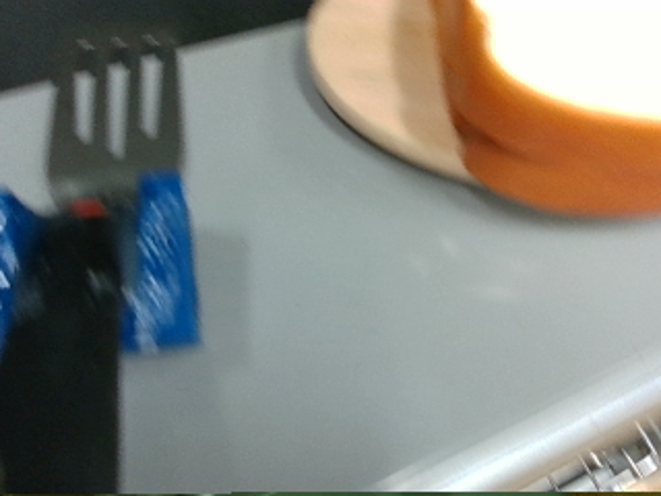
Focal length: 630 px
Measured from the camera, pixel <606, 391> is 7.3 in away.
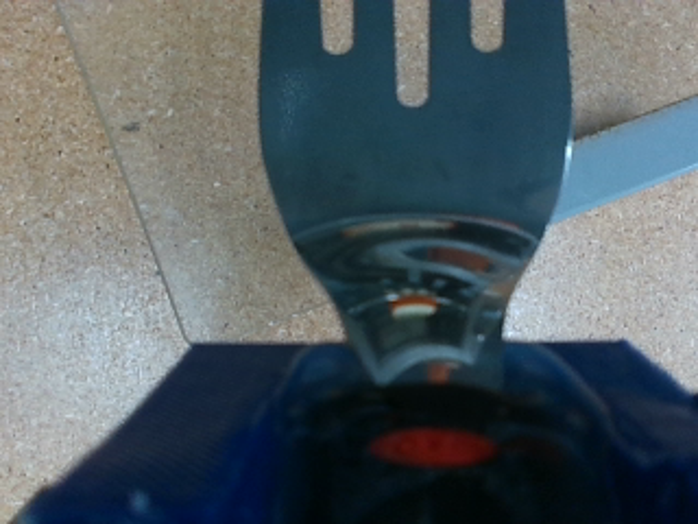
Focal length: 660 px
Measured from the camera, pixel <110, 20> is 10.5 in away.
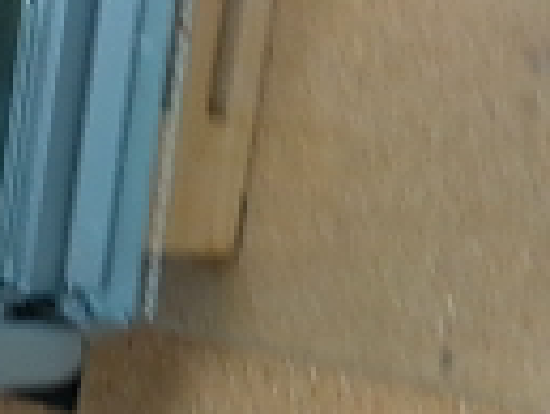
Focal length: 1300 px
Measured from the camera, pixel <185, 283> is 17.2 in away.
